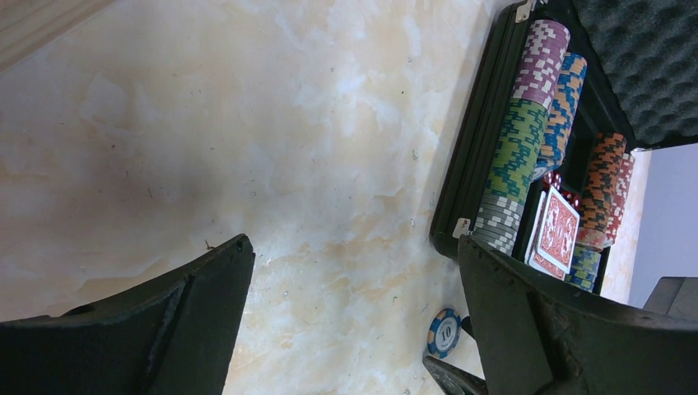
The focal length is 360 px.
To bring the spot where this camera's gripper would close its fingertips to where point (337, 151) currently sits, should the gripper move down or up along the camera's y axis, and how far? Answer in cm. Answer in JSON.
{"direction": "up", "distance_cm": 4.6}

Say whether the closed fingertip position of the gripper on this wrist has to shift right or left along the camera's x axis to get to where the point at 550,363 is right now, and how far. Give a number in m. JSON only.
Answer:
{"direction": "right", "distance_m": 0.044}

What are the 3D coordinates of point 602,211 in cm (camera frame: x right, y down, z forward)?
(25.9, 1.5, 36.7)

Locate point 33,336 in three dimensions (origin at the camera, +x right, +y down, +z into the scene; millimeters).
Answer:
(-44, 19, 48)

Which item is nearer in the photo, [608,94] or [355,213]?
[355,213]

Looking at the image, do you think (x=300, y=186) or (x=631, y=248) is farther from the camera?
(x=631, y=248)

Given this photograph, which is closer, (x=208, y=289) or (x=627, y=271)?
(x=208, y=289)

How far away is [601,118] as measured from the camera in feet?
1.19

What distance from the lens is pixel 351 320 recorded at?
0.727ft

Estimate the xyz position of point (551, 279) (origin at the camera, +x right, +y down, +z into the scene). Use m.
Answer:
(0.054, 0.022, 0.097)

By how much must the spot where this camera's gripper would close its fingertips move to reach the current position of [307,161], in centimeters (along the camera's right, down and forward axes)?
(-2.5, -3.9, 4.2)

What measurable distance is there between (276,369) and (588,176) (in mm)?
365

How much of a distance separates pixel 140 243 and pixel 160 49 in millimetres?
79

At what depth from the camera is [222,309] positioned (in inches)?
4.52

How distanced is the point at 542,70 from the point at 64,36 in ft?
0.90

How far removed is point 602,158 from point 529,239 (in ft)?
0.52

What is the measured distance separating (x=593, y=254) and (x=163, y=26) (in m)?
0.41

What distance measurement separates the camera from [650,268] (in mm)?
658

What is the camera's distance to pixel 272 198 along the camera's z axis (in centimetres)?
18.0

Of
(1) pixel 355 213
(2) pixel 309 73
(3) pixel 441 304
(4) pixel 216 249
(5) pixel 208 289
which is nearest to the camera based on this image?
(5) pixel 208 289

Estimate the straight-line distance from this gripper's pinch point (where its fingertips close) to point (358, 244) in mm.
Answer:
70

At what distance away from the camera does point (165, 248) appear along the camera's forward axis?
15.1 cm

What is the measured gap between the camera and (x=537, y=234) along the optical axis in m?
0.31

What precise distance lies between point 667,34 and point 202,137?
370 millimetres

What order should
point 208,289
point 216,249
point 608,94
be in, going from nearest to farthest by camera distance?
point 208,289 < point 216,249 < point 608,94

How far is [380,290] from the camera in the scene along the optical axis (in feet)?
0.77

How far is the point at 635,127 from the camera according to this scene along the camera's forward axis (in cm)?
40.7
